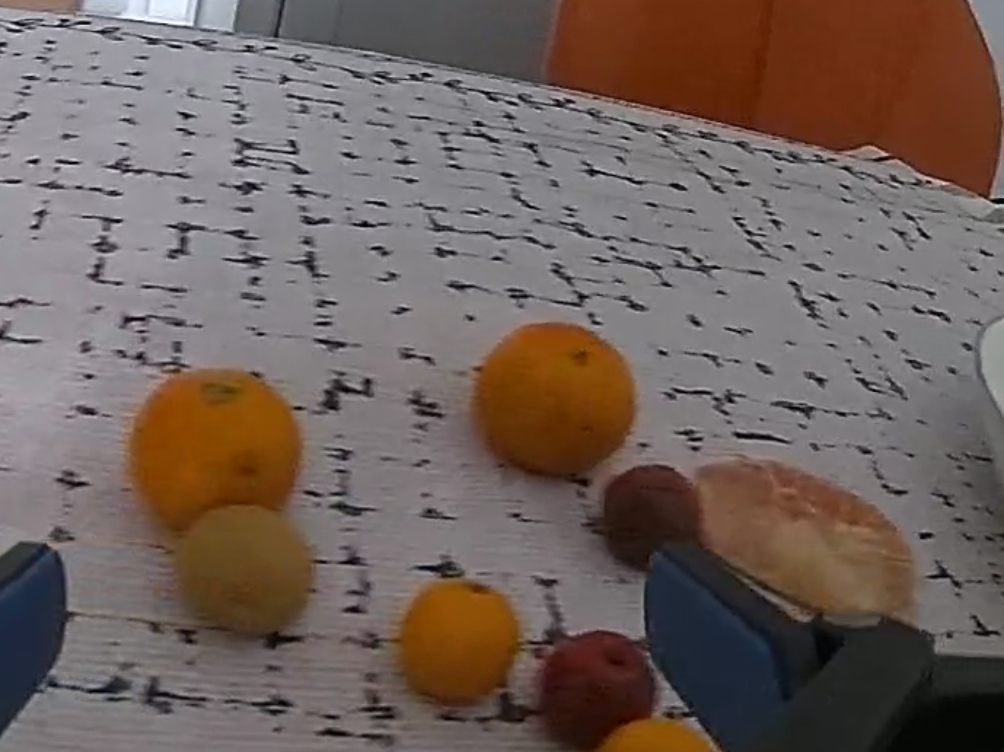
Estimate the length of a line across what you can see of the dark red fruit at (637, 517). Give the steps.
Physical size ≈ 2.5 cm
Opposite edges: (603, 537), (694, 487)
Apparent size = √((694 − 603)² + (537 − 487)²) = 104 px
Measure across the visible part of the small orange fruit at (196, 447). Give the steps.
Physical size ≈ 3.7 cm
Opposite edges: (129, 464), (297, 424)
Apparent size = √((297 − 129)² + (464 − 424)²) = 173 px
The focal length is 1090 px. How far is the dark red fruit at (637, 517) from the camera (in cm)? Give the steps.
Distance from the camera = focal length × physical size / apparent size = 1090 × 2.5 / 104 = 26.2 cm
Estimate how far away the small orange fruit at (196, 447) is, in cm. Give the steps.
Distance from the camera = focal length × physical size / apparent size = 1090 × 3.7 / 173 = 23.3 cm
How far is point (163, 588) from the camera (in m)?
0.219
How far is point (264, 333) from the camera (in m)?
0.300
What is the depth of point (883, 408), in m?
0.350
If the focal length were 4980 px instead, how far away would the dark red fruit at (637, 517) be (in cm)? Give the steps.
Distance from the camera = focal length × physical size / apparent size = 4980 × 2.5 / 104 = 119.7 cm
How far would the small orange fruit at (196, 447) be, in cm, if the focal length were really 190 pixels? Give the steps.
Distance from the camera = focal length × physical size / apparent size = 190 × 3.7 / 173 = 4.1 cm
